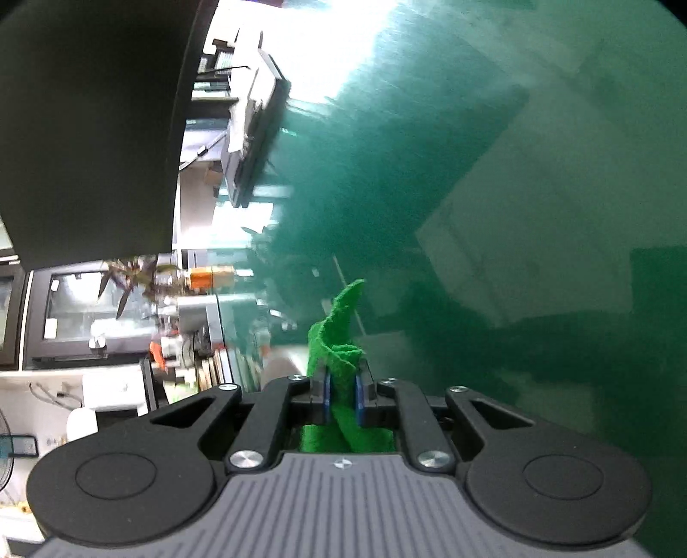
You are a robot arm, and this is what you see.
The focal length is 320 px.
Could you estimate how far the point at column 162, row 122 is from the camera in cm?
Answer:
32.8 centimeters.
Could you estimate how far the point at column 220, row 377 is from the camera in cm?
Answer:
59.9 centimeters.
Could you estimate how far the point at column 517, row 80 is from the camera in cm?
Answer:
10.7 centimeters.
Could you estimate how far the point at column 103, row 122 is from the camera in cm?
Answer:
27.7 centimeters.
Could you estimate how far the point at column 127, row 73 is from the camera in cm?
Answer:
24.1 centimeters.
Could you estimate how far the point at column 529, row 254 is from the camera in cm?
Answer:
11.8 centimeters.
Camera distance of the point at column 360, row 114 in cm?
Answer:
20.7 centimeters.
